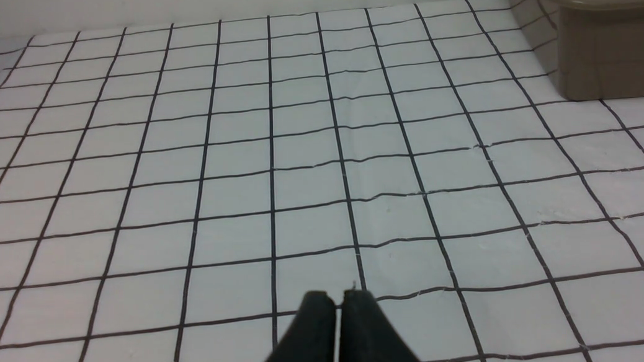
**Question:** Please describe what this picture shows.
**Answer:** The picture shows a white surface marked with a grid of dark lines, with part of a brownish object at the upper right and the dark tip of what appears to be a gripper at the bottom edge.

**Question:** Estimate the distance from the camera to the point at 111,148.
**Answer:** 48.4 centimeters

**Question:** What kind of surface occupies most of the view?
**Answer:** It is a white surface with a dark grid pattern.

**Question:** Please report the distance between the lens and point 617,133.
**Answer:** 43.9 centimeters

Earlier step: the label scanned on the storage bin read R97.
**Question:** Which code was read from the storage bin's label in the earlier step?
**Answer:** R97

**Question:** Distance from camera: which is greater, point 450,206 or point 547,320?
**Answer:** point 450,206

